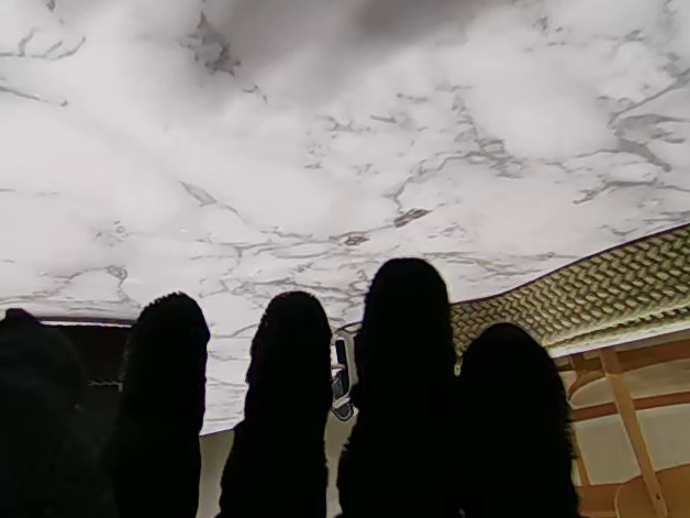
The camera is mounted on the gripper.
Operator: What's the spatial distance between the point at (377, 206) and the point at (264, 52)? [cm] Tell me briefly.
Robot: Somewhere around 8.9 cm.
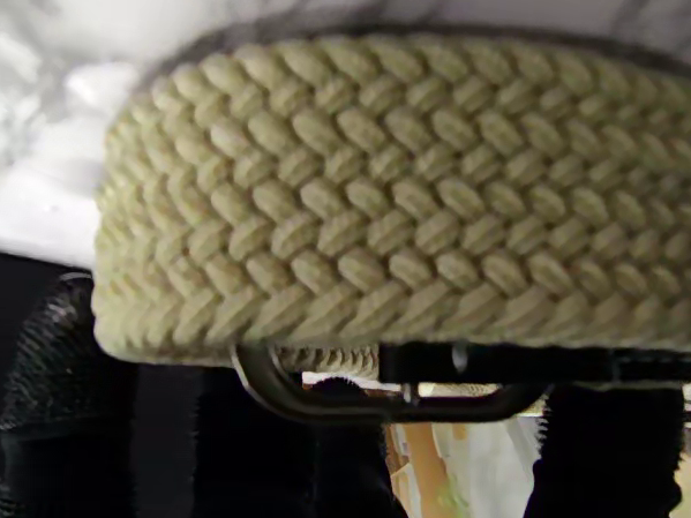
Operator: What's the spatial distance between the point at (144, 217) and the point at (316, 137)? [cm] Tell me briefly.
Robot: Somewhere around 2.3 cm.
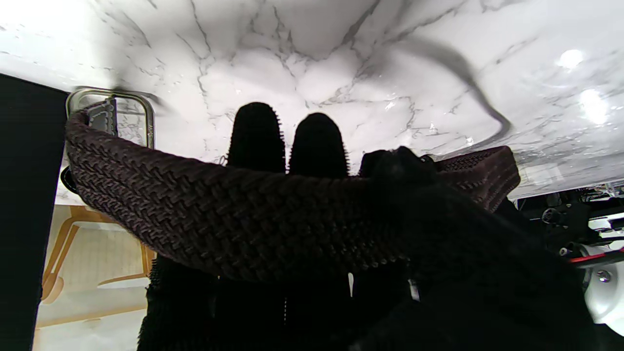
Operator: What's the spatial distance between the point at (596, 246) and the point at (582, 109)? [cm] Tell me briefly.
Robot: Somewhere around 14.2 cm.
